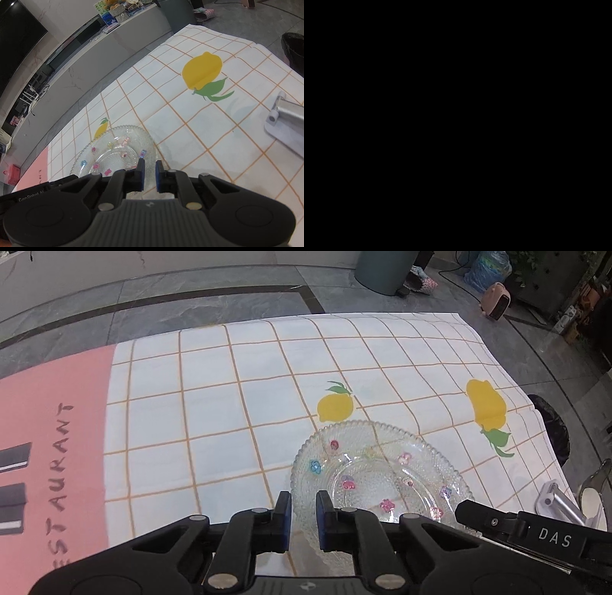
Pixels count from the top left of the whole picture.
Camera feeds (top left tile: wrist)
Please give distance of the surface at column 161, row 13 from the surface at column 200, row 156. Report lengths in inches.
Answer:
Roughly 52.6 inches
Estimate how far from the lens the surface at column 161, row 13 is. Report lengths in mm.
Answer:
Roughly 1053 millimetres
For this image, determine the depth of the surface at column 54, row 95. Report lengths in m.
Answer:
Roughly 1.129 metres
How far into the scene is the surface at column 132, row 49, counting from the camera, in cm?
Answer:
Roughly 120.0 centimetres
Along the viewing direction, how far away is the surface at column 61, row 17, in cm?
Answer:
Roughly 90.1 centimetres
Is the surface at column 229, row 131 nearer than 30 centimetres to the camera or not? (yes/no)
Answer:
Yes
